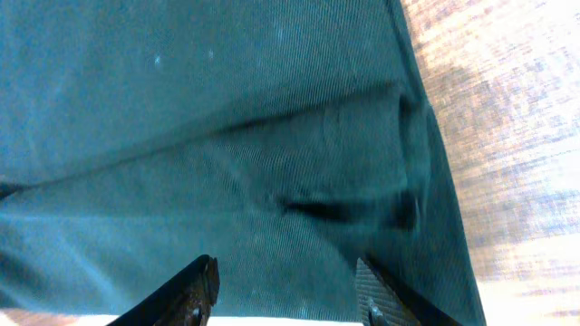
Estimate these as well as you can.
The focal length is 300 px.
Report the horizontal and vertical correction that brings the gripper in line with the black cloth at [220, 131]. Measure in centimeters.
left by 2.8 cm; up by 3.1 cm
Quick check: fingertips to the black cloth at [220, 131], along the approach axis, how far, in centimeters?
roughly 4.6 cm
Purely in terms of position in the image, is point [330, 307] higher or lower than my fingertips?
lower
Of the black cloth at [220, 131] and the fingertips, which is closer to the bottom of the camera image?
the fingertips
